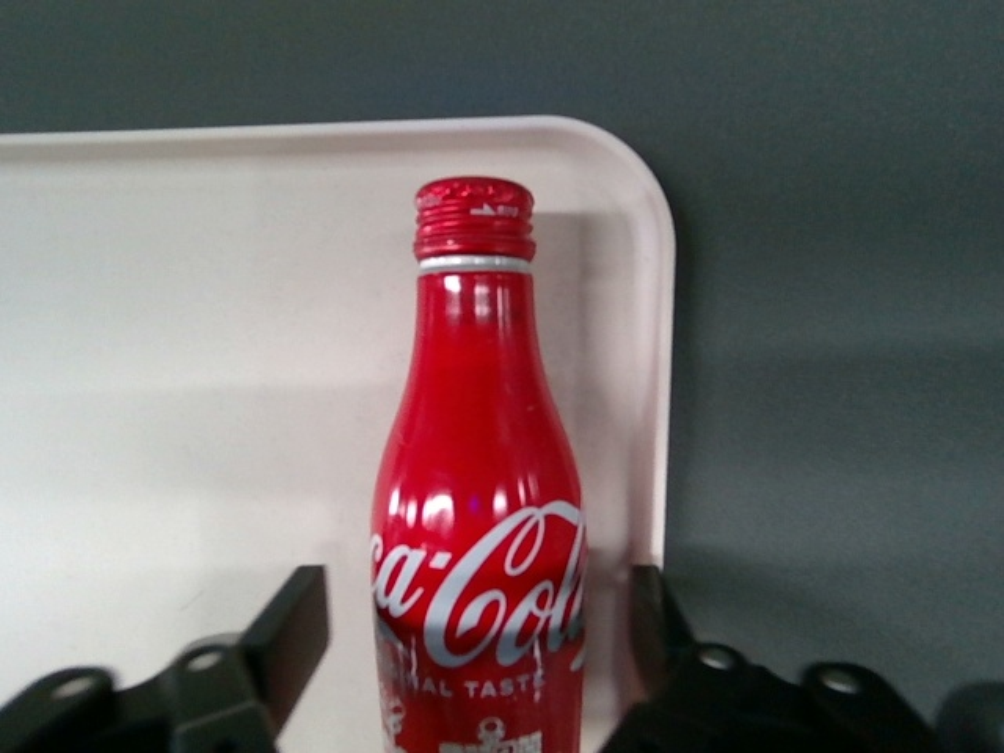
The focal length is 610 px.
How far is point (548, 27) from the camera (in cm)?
17.7
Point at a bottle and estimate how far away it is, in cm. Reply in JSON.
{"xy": [479, 529], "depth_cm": 12.7}
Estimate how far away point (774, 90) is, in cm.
17.0
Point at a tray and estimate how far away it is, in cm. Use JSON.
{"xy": [207, 286], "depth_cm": 19.4}
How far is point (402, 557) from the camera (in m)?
0.13
